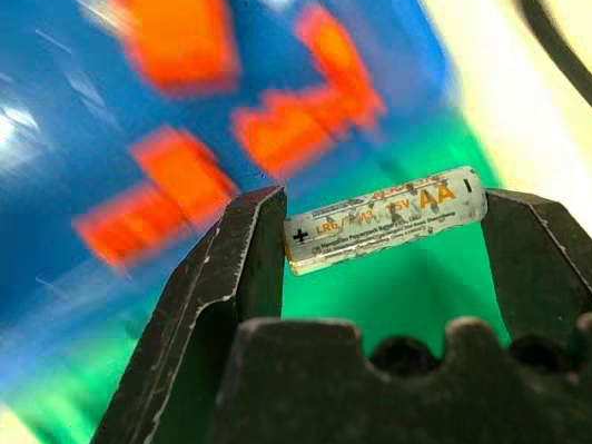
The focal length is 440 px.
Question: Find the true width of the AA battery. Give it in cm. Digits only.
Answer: 1.3

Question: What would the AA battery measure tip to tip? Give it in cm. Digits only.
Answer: 4.7

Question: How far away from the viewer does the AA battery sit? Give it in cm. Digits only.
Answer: 9.8

